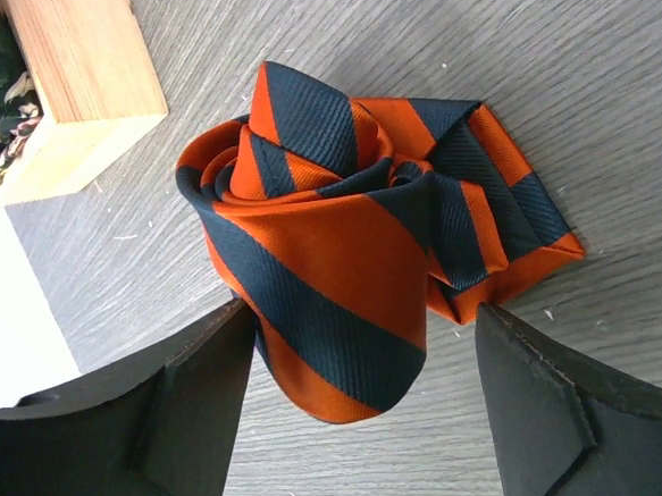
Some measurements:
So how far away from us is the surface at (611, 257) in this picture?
The surface at (611, 257) sits 0.121 m from the camera.
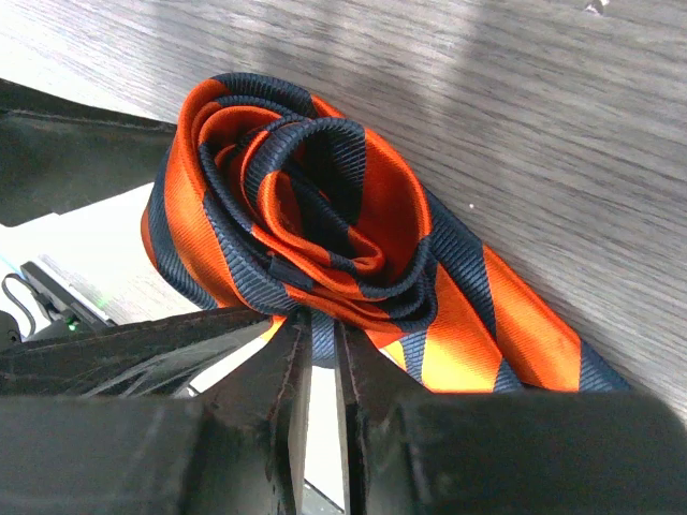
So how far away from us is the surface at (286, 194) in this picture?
The surface at (286, 194) sits 0.122 m from the camera.
